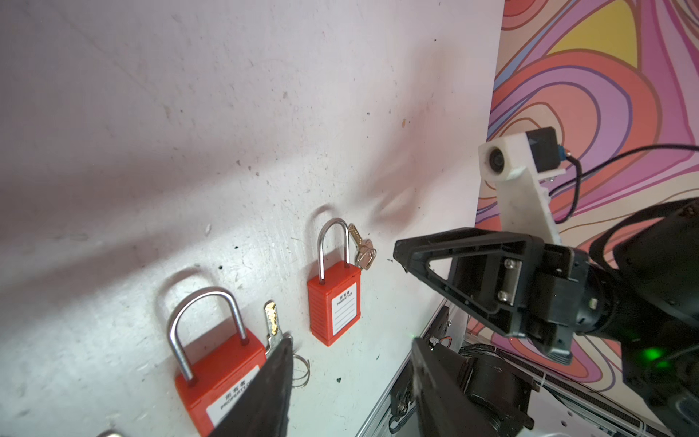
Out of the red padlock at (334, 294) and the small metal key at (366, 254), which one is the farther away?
small metal key
